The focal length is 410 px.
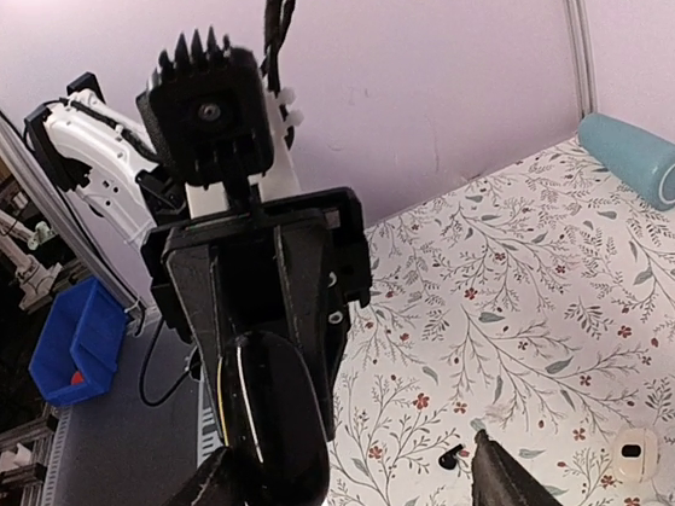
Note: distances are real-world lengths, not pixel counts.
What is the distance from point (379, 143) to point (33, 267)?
1144 mm

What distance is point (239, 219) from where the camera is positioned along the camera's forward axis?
17.1cm

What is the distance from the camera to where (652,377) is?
32.9 cm

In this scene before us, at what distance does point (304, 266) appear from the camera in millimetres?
150

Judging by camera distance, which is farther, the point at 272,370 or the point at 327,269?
the point at 327,269

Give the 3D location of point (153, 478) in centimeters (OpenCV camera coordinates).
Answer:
(-25.9, 31.4, 47.7)

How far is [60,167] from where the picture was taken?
1.215 feet

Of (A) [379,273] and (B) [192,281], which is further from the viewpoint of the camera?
(A) [379,273]

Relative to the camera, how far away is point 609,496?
10.67 inches

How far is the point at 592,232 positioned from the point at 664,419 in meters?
0.290

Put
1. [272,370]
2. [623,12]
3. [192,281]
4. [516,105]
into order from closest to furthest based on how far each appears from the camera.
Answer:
1. [272,370]
2. [192,281]
3. [623,12]
4. [516,105]

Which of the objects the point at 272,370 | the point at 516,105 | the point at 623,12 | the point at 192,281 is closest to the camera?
the point at 272,370

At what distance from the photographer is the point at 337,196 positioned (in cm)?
18.0

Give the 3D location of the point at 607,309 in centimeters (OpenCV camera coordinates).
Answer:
(32.0, 6.7, 41.2)

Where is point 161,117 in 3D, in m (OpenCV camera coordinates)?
(-0.057, -0.043, 0.120)

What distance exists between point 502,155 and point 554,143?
5.16 inches

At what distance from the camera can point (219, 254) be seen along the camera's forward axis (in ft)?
0.511

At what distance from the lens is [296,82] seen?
2.041ft

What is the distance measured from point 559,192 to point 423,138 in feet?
0.861

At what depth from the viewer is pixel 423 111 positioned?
687 mm

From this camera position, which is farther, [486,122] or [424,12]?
[486,122]

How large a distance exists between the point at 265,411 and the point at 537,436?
361mm

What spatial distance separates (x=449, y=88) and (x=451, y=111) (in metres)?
0.044
